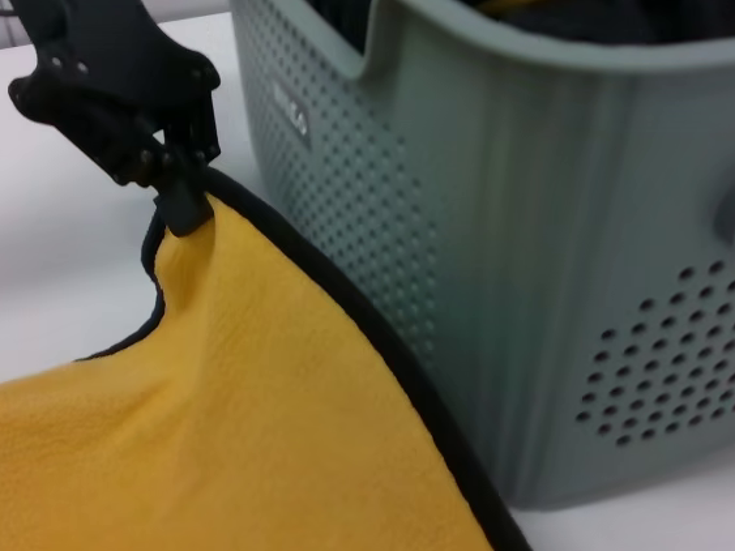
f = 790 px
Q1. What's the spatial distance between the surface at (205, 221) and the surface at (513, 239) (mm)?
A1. 177 mm

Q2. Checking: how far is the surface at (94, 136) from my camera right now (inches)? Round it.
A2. 14 in

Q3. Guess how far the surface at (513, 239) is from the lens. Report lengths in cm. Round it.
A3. 23 cm

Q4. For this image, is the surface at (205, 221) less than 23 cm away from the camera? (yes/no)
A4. no

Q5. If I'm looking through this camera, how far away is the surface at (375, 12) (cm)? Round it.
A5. 24 cm

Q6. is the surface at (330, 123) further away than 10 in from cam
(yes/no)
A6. yes

